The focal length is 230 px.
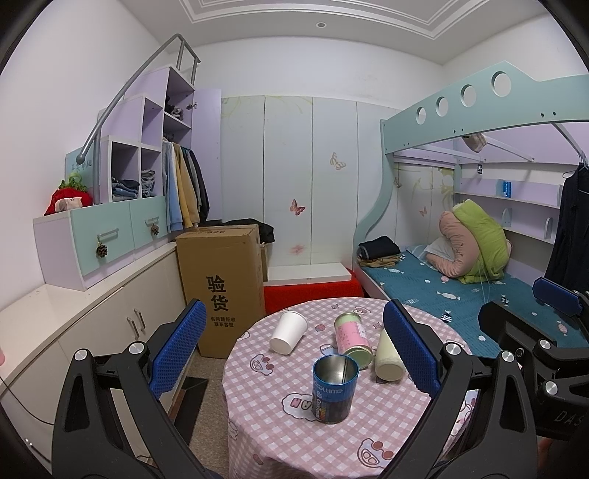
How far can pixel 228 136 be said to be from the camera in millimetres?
1671

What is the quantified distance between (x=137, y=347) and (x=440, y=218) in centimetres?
201.3

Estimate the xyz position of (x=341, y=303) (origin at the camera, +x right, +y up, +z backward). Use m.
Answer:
(0.144, -0.208, -0.672)

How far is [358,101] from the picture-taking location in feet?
5.57

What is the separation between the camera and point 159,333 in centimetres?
7.7

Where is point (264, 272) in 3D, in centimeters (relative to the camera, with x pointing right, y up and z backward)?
(-21.5, -25.0, -159.0)

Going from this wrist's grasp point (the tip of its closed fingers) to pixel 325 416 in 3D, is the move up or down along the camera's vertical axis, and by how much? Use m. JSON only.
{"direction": "down", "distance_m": 0.240}

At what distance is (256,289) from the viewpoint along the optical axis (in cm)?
122.1

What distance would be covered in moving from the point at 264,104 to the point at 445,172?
184.7 cm

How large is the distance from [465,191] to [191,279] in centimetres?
241.6

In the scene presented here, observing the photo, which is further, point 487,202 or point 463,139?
point 487,202

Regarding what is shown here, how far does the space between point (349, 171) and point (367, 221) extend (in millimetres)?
457

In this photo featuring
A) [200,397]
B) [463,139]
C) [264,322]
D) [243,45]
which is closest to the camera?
[264,322]

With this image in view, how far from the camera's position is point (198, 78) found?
1.53m

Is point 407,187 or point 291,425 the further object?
point 407,187

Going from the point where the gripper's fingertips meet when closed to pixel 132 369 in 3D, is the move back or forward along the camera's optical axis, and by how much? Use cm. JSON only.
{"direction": "back", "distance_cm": 7.7}

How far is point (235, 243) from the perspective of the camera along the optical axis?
44.25 inches

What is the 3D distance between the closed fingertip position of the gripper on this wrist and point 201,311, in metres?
0.06

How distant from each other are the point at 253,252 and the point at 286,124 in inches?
44.84

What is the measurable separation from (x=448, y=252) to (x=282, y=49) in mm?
2255

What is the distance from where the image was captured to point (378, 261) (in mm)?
1682

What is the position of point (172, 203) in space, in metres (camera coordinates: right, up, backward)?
(-0.725, 0.196, -1.193)

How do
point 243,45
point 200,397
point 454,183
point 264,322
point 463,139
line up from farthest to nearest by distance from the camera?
point 454,183, point 243,45, point 200,397, point 463,139, point 264,322

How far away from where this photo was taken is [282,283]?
163.0 centimetres

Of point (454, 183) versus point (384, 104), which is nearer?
point (384, 104)

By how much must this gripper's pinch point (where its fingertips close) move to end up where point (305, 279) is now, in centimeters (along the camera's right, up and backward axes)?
(7.7, -27.8, -151.8)

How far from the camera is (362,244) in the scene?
1792mm
